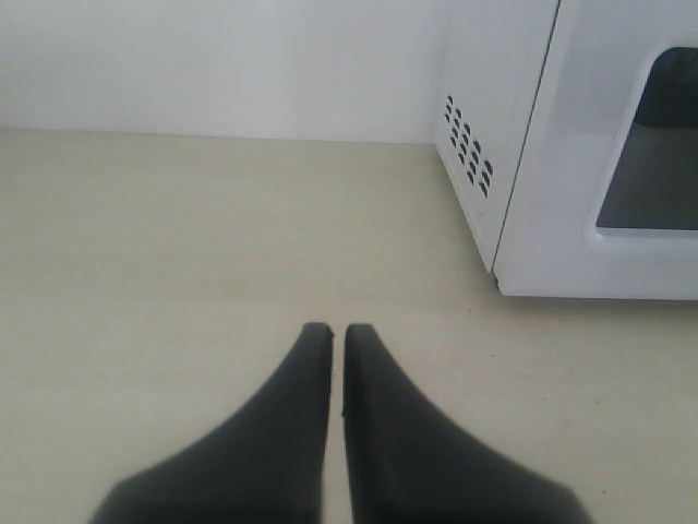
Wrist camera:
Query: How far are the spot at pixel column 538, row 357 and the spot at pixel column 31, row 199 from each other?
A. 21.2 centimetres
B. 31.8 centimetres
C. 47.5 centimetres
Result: C
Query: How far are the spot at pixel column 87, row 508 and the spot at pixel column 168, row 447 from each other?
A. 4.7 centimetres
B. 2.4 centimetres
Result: A
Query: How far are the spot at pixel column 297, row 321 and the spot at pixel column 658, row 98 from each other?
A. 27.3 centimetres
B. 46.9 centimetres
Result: A
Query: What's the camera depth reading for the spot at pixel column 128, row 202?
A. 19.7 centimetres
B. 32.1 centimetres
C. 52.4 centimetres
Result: C
